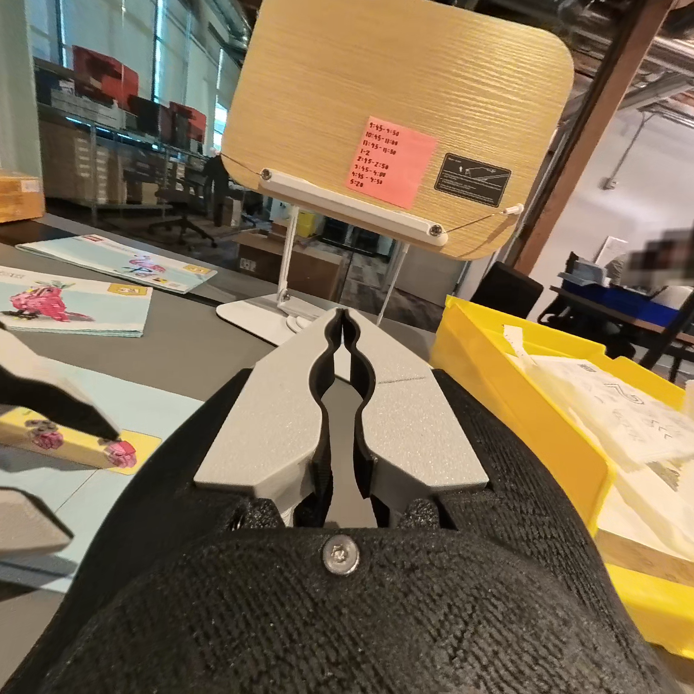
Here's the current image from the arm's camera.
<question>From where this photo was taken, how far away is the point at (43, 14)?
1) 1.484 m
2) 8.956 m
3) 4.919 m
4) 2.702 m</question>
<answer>4</answer>
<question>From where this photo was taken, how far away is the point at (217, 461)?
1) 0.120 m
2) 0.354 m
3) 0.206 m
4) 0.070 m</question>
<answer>4</answer>
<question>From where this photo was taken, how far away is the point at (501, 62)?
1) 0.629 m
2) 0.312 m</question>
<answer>2</answer>
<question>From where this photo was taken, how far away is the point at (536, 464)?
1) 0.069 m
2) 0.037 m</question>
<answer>1</answer>
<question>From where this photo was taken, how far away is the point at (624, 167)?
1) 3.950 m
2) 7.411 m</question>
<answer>1</answer>
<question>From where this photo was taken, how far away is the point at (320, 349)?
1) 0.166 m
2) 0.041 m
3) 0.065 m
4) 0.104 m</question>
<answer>4</answer>
